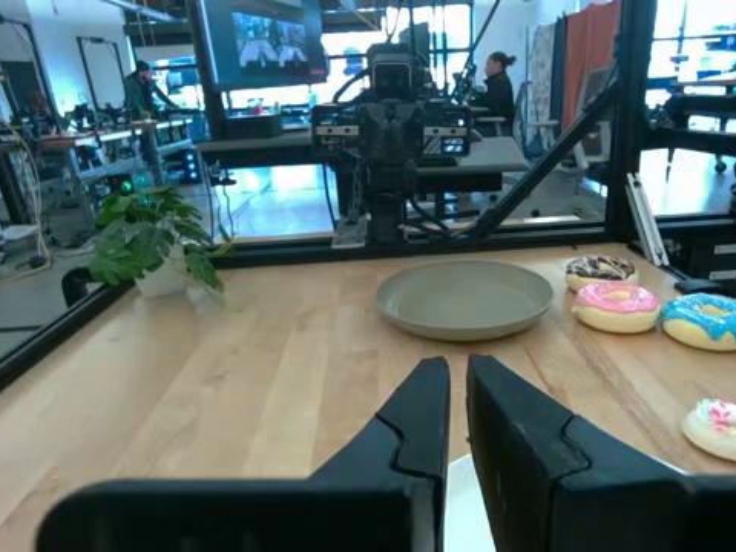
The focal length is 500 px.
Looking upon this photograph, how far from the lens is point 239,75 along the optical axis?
127.7cm

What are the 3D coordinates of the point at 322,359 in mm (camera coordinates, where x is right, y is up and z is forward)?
(-45, -85, 510)

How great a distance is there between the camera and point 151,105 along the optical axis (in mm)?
4555

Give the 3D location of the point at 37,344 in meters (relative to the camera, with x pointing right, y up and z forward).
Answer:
(-0.354, -0.074, 0.558)

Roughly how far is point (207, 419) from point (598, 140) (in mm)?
708

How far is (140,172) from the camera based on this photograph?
15.137 feet

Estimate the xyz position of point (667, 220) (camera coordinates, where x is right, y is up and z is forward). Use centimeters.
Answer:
(49.2, 9.2, 77.6)

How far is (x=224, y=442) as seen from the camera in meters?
0.399

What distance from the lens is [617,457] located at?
0.059 metres

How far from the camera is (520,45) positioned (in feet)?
13.945

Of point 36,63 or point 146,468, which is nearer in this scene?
point 146,468

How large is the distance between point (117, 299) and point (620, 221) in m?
0.760

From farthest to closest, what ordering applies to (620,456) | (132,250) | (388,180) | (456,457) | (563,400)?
(388,180) → (132,250) → (563,400) → (456,457) → (620,456)

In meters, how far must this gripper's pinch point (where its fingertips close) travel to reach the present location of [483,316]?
0.469

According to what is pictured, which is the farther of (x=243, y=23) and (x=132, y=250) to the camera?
(x=243, y=23)

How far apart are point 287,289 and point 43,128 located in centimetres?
445.5

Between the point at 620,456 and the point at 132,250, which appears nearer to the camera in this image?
the point at 620,456

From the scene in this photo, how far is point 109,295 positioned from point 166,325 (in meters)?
0.137

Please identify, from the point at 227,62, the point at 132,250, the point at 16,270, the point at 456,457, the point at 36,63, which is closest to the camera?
the point at 456,457

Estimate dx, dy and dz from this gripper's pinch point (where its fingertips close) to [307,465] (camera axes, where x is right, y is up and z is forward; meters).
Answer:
(-0.062, -0.118, 0.256)

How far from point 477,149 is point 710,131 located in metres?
0.637

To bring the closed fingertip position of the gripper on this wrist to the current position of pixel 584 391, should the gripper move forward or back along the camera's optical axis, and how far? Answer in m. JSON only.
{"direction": "forward", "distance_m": 0.306}

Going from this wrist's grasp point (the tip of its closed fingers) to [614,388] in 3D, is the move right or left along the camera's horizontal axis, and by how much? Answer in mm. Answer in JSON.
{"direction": "right", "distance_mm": 196}

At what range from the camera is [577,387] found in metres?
0.423

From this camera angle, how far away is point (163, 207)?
0.707 metres

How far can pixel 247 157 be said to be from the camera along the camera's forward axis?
4.172ft

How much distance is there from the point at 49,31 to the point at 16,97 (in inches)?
28.21
